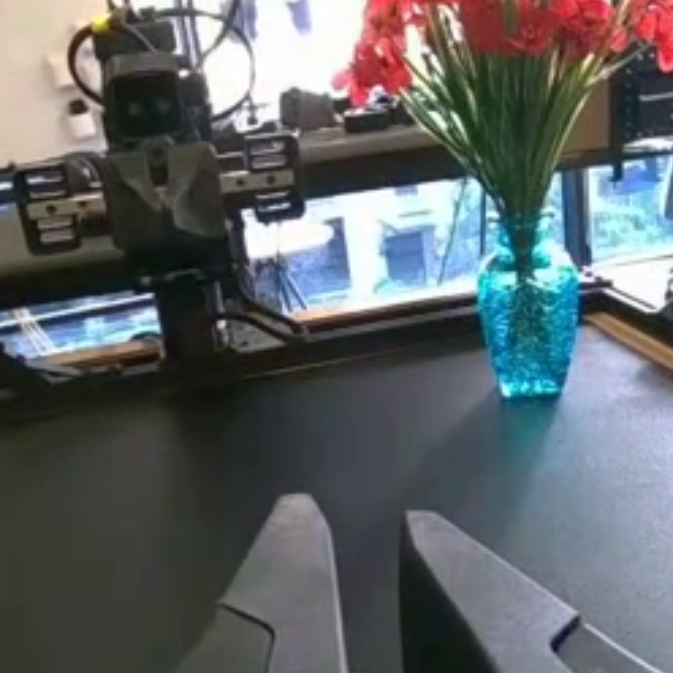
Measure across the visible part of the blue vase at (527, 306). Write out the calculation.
True size ≈ 6.8 cm
Opposite edges: (478, 306), (576, 306)
Size in pixels = 576 − 478 = 98 px
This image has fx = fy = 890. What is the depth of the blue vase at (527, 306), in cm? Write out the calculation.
Depth = focal length × true size / size in pixels = 890 × 6.8 / 98 = 61.8 cm
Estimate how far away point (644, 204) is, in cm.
358.2
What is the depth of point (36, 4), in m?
2.946
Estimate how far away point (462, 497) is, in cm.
50.9
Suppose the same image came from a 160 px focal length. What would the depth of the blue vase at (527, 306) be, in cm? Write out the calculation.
Depth = focal length × true size / size in pixels = 160 × 6.8 / 98 = 11.1 cm
